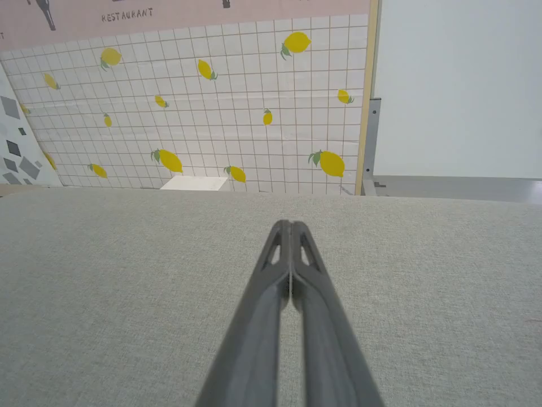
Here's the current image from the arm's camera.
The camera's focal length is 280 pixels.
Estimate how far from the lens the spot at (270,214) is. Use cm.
About 39.2 cm.
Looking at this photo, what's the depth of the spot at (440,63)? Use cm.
Approximately 84.6 cm.
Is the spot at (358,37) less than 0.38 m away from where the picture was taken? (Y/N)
N
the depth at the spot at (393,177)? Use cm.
It's roughly 107.8 cm from the lens.
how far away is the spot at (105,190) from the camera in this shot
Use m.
The spot at (105,190) sits about 0.541 m away.
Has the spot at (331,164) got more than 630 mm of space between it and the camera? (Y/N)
Y
